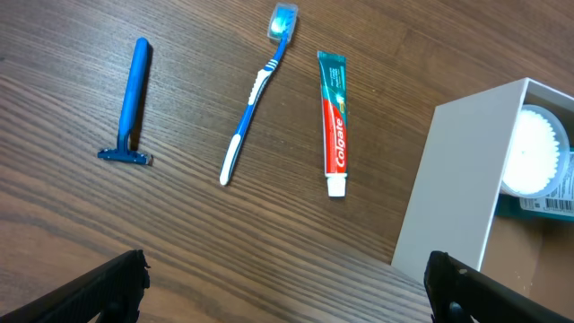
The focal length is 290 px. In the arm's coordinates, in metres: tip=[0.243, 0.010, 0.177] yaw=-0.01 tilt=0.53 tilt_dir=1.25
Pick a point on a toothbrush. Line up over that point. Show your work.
Toothbrush: at (283, 17)
Spot straight below the gripper: (251, 206)
Error right in the picture ≈ 0.028 m
Error up in the picture ≈ 0.182 m
Picture right, in the arm's axes = (cos(yaw), sin(yaw)) = (cos(-0.01), sin(-0.01)) = (1.000, -0.010)
Picture up, in the arm's axes = (-sin(yaw), cos(yaw)) = (0.010, 1.000)
Move = error right × picture right + error up × picture up = 0.028 × (1.000, -0.010) + 0.182 × (0.010, 1.000) = (0.030, 0.182) m
New position = tip + move = (0.243, 0.010) + (0.030, 0.182) = (0.273, 0.192) m
Length of the move = √(0.030² + 0.182²) = 0.184 m
Lined up to begin with (within 0.02 m)? 0.184 ≥ 0.02, so no
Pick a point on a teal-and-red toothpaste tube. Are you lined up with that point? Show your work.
Teal-and-red toothpaste tube: at (332, 61)
Spot straight below the gripper: (251, 206)
Error right in the picture ≈ 0.078 m
Error up in the picture ≈ 0.144 m
Picture right, in the arm's axes = (cos(yaw), sin(yaw)) = (cos(-0.01), sin(-0.01)) = (1.000, -0.010)
Picture up, in the arm's axes = (-sin(yaw), cos(yaw)) = (0.010, 1.000)
Move = error right × picture right + error up × picture up = 0.078 × (1.000, -0.010) + 0.144 × (0.010, 1.000) = (0.079, 0.143) m
New position = tip + move = (0.243, 0.010) + (0.079, 0.143) = (0.322, 0.153) m
Length of the move = √(0.079² + 0.143²) = 0.163 m
Lined up (within 0.02 m)? 0.163 ≥ 0.02, so no
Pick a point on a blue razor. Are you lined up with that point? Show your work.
Blue razor: at (120, 153)
Spot straight below the gripper: (251, 206)
Error right in the picture ≈ -0.115 m
Error up in the picture ≈ 0.048 m
Picture right, in the arm's axes = (cos(yaw), sin(yaw)) = (cos(-0.01), sin(-0.01)) = (1.000, -0.010)
Picture up, in the arm's axes = (-sin(yaw), cos(yaw)) = (0.010, 1.000)
Move = error right × picture right + error up × picture up = -0.115 × (1.000, -0.010) + 0.048 × (0.010, 1.000) = (-0.115, 0.049) m
New position = tip + move = (0.243, 0.010) + (-0.115, 0.049) = (0.128, 0.059) m
Length of the move = √((-0.115)² + 0.049²) = 0.125 m
Lined up (within 0.02 m)? 0.125 ≥ 0.02, so no
